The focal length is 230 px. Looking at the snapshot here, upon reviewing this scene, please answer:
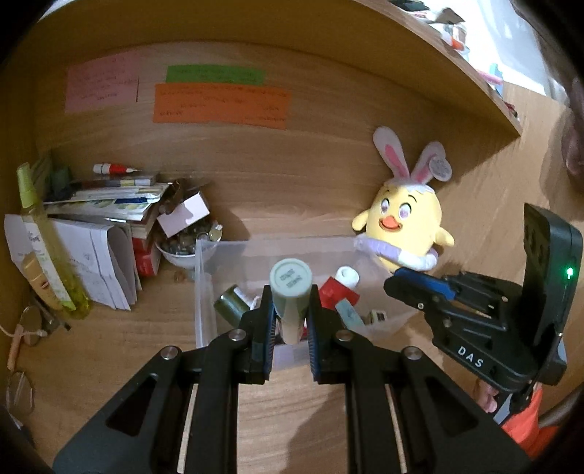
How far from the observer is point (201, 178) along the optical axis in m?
0.333

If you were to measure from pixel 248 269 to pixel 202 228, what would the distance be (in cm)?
9.5

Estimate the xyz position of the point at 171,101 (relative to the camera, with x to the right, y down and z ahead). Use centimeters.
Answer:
(-17.5, -19.5, 24.6)

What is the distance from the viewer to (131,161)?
27.2 centimetres

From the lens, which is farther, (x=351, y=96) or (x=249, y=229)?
(x=249, y=229)

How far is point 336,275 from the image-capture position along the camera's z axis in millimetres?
353

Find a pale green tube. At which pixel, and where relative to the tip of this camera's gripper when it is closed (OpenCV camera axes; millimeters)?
(291, 292), offset (0, -12, -42)

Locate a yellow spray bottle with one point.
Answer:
(40,237)

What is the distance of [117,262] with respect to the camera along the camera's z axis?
0.664 feet

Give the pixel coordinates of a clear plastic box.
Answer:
[204,292]

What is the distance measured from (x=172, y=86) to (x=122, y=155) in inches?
5.16

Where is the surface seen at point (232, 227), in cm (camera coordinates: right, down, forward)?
(-10.8, -1.6, 40.0)

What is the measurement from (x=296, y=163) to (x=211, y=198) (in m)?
0.156

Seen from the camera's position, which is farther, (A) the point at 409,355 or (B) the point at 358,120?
(B) the point at 358,120

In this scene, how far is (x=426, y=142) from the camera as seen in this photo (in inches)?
16.10

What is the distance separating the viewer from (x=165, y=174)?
30.6cm

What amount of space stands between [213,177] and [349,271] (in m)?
0.269

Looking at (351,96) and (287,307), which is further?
(351,96)

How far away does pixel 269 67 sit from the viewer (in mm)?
261

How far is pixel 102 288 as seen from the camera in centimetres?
20.7
